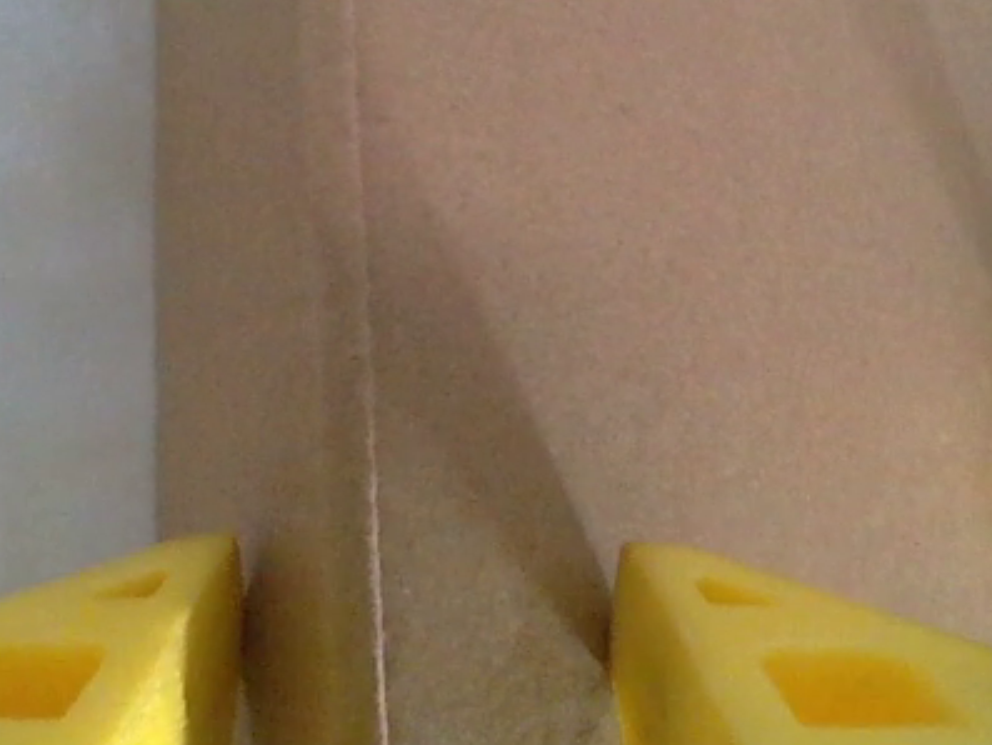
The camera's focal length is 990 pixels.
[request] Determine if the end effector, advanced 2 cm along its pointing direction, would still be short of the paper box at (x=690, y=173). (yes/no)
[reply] Yes
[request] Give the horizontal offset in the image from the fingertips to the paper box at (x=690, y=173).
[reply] Maybe 2.9 cm to the right.
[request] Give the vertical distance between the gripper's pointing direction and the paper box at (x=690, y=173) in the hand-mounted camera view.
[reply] 2.9 cm up in the wrist view.
